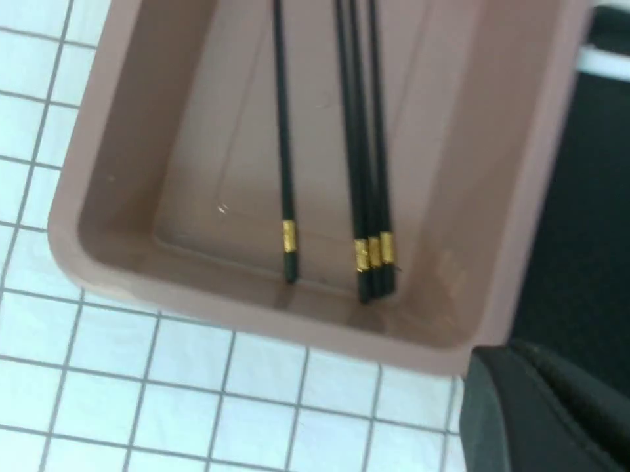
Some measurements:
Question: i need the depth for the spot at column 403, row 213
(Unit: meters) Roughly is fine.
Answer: 0.40

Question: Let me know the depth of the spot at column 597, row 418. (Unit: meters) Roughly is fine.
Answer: 0.09

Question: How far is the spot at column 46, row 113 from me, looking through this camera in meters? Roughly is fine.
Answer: 0.38

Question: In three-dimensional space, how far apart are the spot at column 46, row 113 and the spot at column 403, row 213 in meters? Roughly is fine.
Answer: 0.24

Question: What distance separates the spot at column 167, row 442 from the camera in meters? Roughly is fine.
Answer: 0.36

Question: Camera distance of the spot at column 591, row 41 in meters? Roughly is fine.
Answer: 0.42

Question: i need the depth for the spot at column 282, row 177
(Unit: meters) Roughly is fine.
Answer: 0.39

